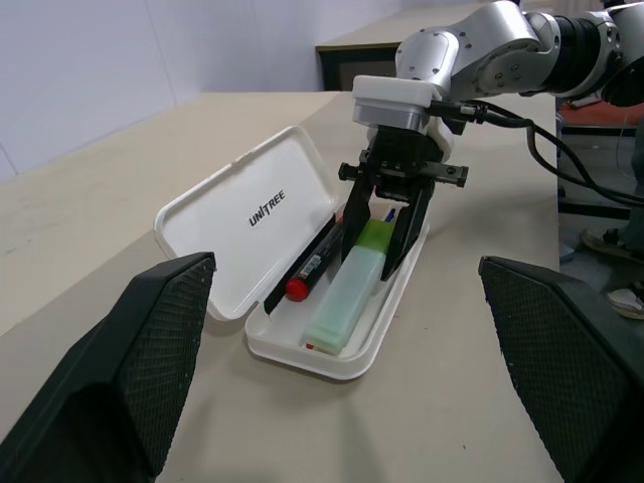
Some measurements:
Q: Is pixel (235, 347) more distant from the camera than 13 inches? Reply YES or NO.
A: NO
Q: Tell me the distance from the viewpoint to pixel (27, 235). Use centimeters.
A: approx. 44.1 centimeters
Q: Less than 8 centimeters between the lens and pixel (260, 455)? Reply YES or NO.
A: NO
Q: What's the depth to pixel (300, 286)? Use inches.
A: approx. 11.0 inches
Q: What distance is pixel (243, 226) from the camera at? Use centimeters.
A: approx. 27.9 centimeters
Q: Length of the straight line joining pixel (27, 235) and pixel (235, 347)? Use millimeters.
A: approx. 336 millimeters
